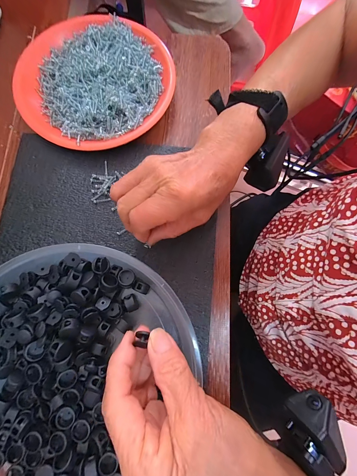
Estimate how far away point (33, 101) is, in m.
0.263
